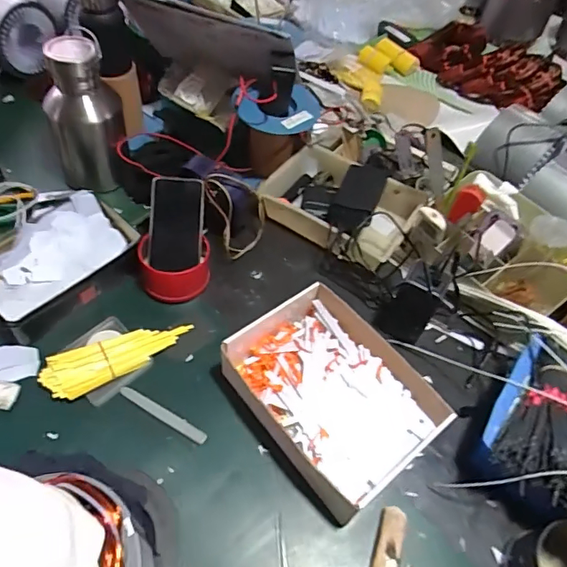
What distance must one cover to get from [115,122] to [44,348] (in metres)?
0.387

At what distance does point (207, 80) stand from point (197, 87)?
0.030 metres

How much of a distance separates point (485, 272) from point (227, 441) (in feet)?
1.422

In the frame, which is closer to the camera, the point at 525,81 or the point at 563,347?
the point at 563,347

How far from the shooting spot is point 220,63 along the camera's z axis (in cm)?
84.2

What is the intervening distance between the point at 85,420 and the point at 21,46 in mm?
823

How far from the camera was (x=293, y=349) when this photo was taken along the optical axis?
658 mm

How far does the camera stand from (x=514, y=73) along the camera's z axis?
1.064m

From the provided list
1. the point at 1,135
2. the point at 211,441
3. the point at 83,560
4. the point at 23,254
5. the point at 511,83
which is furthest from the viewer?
the point at 511,83

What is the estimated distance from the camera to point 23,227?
2.277 feet

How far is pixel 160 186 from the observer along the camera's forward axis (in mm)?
727

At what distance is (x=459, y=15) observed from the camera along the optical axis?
129.0cm

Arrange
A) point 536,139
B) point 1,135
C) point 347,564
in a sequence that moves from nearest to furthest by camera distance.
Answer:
point 347,564
point 536,139
point 1,135

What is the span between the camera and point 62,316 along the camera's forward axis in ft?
2.203

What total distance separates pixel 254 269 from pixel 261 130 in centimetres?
23.5

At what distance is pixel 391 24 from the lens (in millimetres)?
1195

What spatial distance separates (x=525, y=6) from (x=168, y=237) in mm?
1122

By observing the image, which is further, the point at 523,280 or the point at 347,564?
the point at 523,280

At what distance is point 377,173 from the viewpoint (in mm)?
794

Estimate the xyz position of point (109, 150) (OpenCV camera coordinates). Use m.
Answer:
(-0.296, -0.226, 0.786)

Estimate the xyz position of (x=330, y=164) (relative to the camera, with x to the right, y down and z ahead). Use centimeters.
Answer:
(8.8, -22.3, 88.4)

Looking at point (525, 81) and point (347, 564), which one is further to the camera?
point (525, 81)

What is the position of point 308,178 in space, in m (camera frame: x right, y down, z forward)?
(0.046, -0.195, 0.876)
